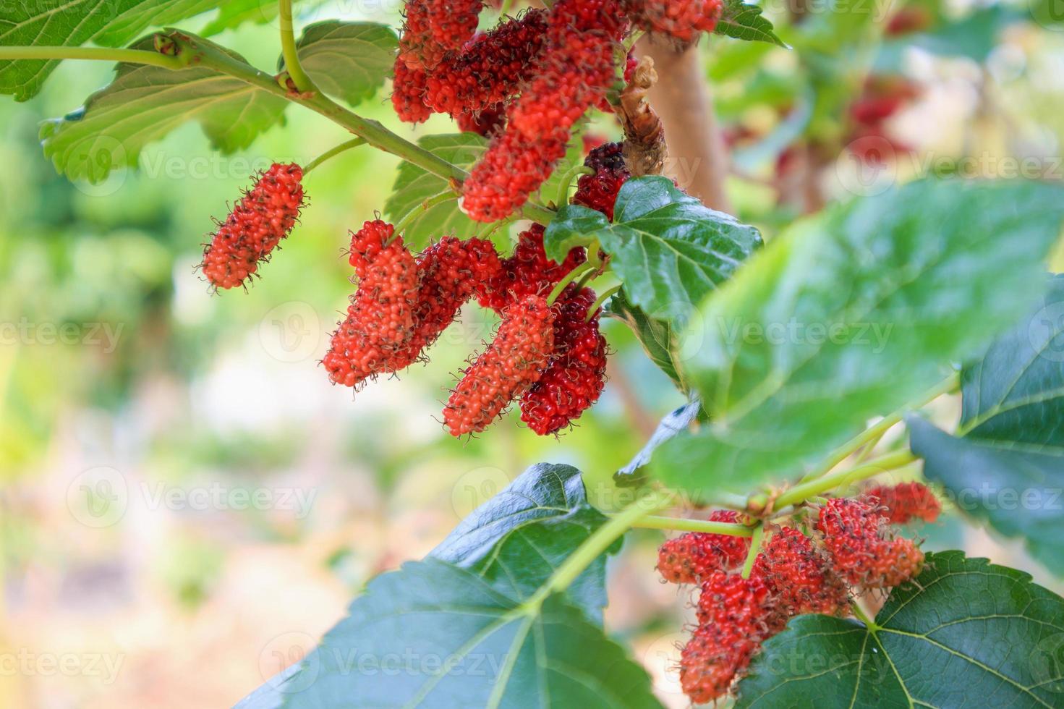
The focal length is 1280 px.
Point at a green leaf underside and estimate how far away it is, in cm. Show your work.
Location: (155, 116)
Opposite edges: (43, 139), (283, 99)
Size in pixels = sqrt((283 - 43)^2 + (139 - 99)^2) = 243 px
Actual size: about 5.3 cm
Depth = focal length * actual size / size in pixels = 1280 * 5.3 / 243 = 27.9 cm
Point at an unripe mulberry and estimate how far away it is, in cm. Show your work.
Location: (375, 307)
Opposite edges: (356, 384), (390, 227)
Size in pixels = sqrt((390 - 356)^2 + (384 - 227)^2) = 161 px
Actual size: about 2.9 cm
Depth = focal length * actual size / size in pixels = 1280 * 2.9 / 161 = 23.1 cm
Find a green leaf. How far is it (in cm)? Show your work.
Location: (464, 652)
Opposite edges: (320, 645), (643, 671)
Size in pixels = sqrt((643 - 320)^2 + (671 - 645)^2) = 324 px
Actual size: about 5.3 cm
Depth = focal length * actual size / size in pixels = 1280 * 5.3 / 324 = 20.9 cm
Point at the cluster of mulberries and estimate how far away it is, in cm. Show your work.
Location: (777, 584)
Opposite edges: (681, 652), (908, 494)
Size in pixels = sqrt((908 - 681)^2 + (652 - 494)^2) = 277 px
Actual size: about 5.1 cm
Depth = focal length * actual size / size in pixels = 1280 * 5.1 / 277 = 23.6 cm
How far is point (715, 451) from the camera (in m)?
0.19
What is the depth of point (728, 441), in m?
0.19
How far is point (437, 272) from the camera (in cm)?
23.7
